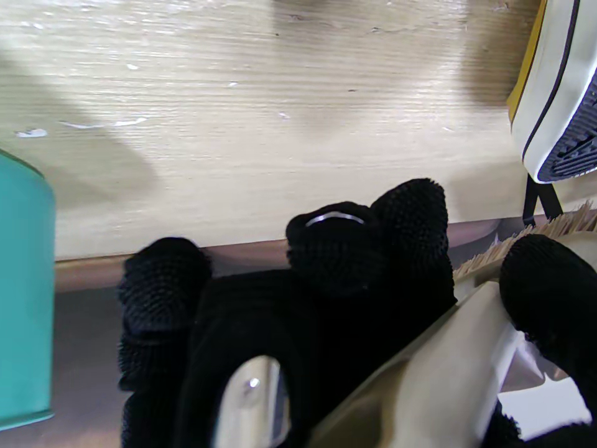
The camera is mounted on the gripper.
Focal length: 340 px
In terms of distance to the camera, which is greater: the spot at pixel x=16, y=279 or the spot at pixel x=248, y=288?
spot at pixel x=16, y=279

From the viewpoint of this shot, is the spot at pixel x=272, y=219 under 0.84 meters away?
yes

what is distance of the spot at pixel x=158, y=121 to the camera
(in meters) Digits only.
0.198

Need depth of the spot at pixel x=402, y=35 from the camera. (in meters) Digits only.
0.155

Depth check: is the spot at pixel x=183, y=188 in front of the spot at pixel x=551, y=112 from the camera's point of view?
no

